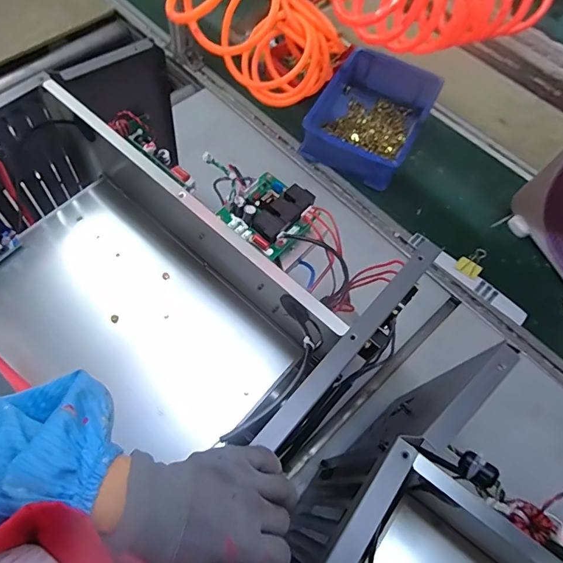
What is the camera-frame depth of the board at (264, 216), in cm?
50.7
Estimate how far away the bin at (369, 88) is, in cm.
91.1
